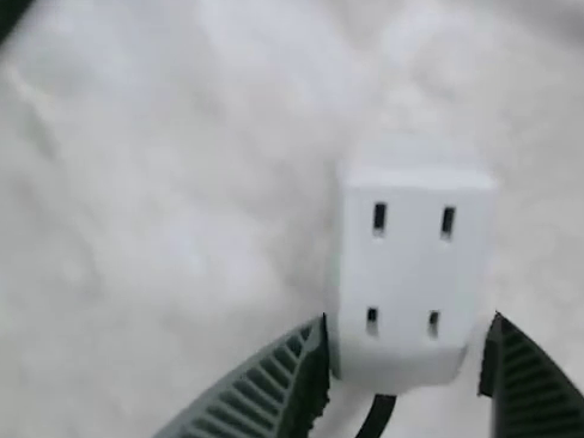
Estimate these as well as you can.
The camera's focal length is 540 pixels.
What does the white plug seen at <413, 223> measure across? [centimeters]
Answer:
about 2.8 cm
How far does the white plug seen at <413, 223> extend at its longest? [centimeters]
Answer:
about 5.3 cm
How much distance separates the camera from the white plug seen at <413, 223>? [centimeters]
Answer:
about 9.6 cm
